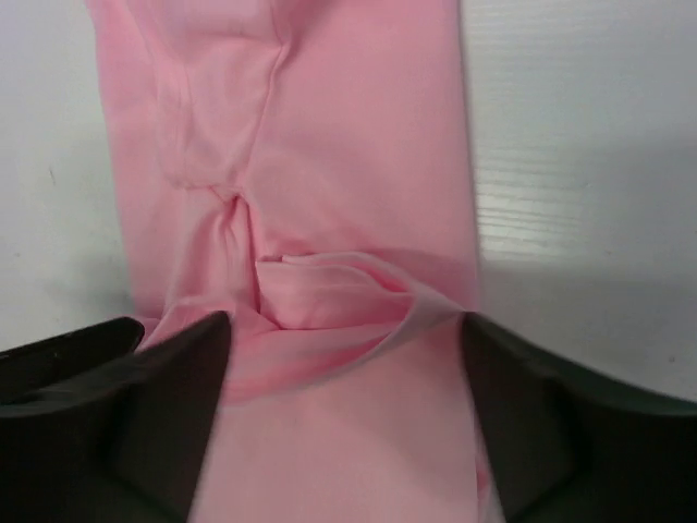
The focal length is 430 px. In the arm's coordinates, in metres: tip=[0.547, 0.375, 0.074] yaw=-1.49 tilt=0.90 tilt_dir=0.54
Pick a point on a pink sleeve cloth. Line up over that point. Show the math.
Pink sleeve cloth: at (286, 133)
Going straight down, the gripper lands at: (394, 293)
Error right in the picture ≈ -0.061 m
Error up in the picture ≈ 0.077 m
Picture right, in the arm's axes = (cos(yaw), sin(yaw)) = (cos(-1.49), sin(-1.49)) = (0.081, -0.997)
Picture up, in the arm's axes = (-sin(yaw), cos(yaw)) = (0.997, 0.081)
Move = error right · picture right + error up · picture up = -0.061 · (0.081, -0.997) + 0.077 · (0.997, 0.081) = (0.072, 0.067) m
New position = tip + move = (0.547, 0.375) + (0.072, 0.067) = (0.619, 0.442) m
Distance to move = √(0.072² + 0.067²) = 0.098 m
Lined up before moving (within 0.02 m)? 0.098 ≥ 0.02, so no
